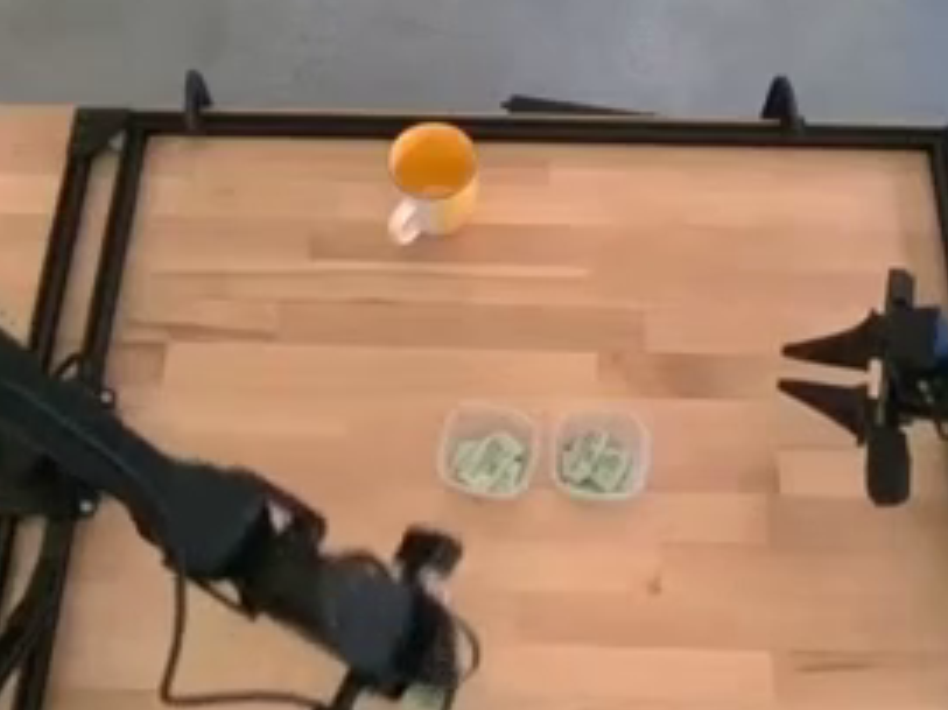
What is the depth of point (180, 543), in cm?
70.7
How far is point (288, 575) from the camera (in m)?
0.715
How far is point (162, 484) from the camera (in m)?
0.709
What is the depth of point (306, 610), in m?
0.703
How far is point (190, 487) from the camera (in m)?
0.714
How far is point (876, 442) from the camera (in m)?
0.822
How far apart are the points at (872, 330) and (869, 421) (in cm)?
7.3
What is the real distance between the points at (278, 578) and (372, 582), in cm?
6.5
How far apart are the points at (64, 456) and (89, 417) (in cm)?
2.7
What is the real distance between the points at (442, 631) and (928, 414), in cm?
40.2
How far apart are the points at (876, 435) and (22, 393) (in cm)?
58.6
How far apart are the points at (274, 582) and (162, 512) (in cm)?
8.4
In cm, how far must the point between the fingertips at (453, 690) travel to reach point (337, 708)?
11.5
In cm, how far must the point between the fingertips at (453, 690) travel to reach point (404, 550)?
12.1
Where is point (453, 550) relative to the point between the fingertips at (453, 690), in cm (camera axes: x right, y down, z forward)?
0.2, -11.8, -3.8
